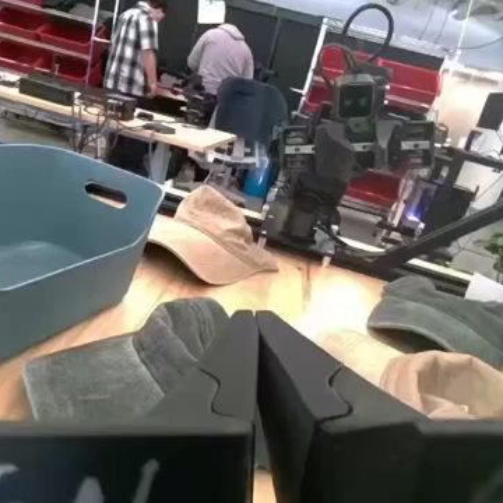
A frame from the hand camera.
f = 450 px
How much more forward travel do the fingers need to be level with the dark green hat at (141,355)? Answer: around 7.2 in
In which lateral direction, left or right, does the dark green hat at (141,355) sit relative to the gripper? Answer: left
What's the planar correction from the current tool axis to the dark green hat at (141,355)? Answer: 2.5 in left, then 4.8 in down
